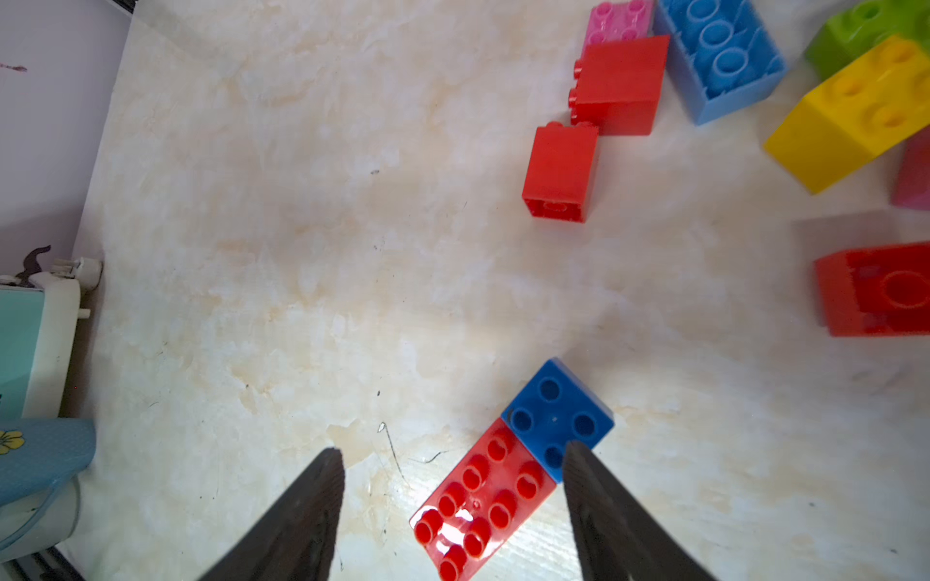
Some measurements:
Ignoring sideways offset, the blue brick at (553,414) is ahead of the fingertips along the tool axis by 32 mm.
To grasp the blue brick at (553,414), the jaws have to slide right.
